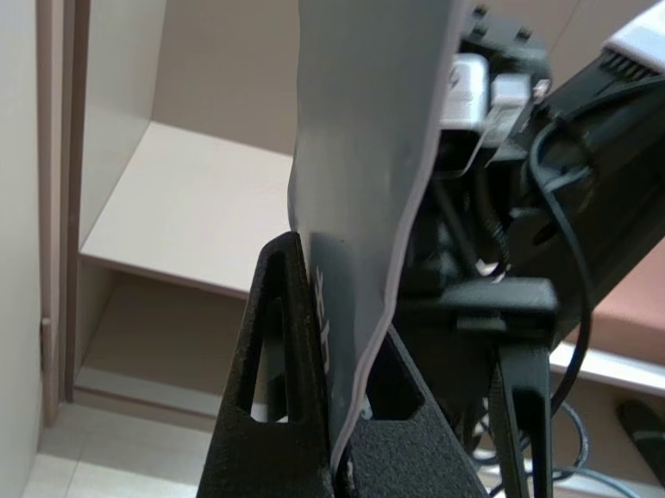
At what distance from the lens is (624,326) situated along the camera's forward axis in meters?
1.20

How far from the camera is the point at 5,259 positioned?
2.067 ft

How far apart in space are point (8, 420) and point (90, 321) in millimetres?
335

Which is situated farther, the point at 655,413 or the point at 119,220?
the point at 655,413

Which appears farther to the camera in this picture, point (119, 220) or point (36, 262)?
point (119, 220)

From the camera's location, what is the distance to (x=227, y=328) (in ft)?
4.41

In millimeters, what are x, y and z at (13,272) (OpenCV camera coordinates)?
(-401, 29, 666)

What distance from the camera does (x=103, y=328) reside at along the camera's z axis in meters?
1.22

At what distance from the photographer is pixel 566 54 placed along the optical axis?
116.2 centimetres

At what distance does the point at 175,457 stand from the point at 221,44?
0.84 m

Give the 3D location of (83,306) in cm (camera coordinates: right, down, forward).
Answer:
(-44.9, 10.3, 97.0)

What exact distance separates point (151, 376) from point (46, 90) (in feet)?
2.39

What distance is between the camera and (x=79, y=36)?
63.4 centimetres

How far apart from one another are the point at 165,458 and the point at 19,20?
0.87m

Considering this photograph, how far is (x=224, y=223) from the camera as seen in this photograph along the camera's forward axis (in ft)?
3.39

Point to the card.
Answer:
[374, 129]

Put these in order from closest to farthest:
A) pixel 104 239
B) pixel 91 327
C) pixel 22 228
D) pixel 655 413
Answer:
pixel 22 228 → pixel 104 239 → pixel 91 327 → pixel 655 413

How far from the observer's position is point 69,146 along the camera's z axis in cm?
70.1
